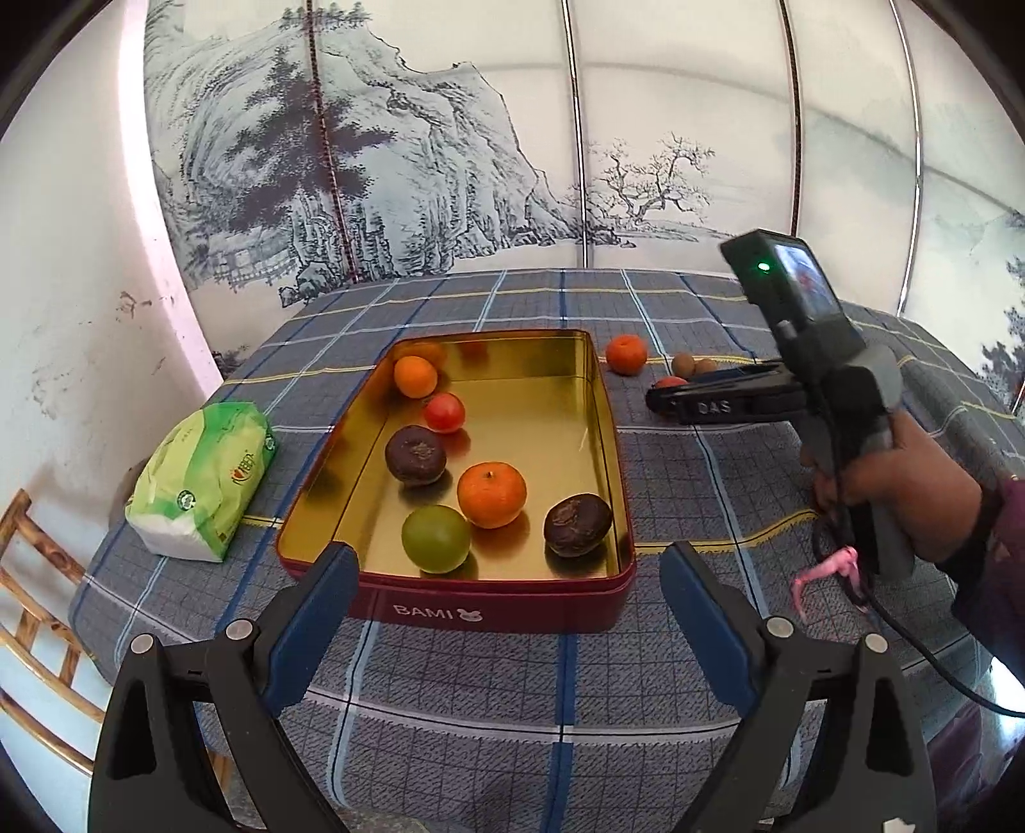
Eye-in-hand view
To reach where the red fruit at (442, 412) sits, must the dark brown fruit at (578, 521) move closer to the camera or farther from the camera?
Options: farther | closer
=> farther
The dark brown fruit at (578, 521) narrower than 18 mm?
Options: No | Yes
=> No
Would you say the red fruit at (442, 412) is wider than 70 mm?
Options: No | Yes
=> No
